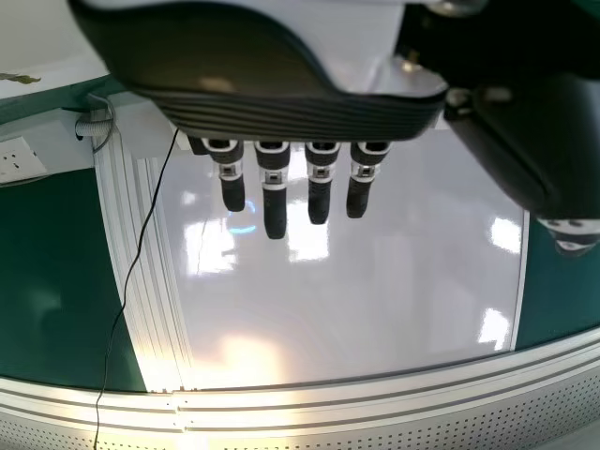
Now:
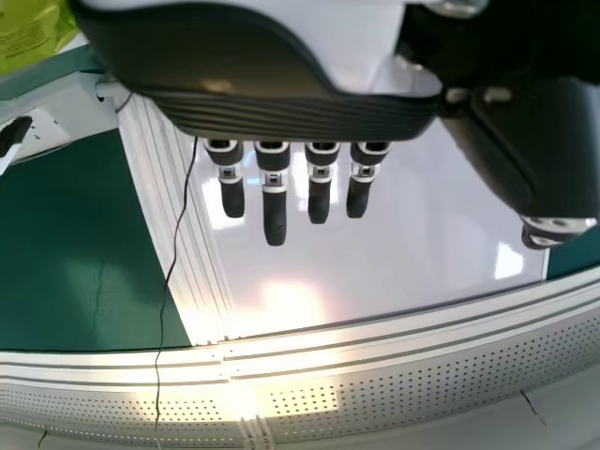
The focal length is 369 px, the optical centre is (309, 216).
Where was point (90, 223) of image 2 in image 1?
[59, 258]
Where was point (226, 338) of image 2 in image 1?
[182, 389]
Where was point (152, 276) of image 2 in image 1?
[114, 318]
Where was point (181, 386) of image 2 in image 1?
[136, 432]
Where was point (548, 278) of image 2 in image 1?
[517, 349]
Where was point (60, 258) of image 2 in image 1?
[27, 288]
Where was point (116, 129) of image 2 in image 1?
[92, 169]
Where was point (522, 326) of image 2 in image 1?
[492, 395]
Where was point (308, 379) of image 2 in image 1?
[267, 437]
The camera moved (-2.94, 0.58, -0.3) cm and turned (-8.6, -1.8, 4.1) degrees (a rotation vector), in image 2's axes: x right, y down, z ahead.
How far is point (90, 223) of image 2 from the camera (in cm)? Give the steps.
Match in image 1: (59, 258)
Lens distortion: too large to triangulate
Depth by eye: about 50.3 cm
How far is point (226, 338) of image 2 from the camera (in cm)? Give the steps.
Match in image 1: (182, 389)
Lens distortion: too large to triangulate
Depth by eye: about 58.1 cm
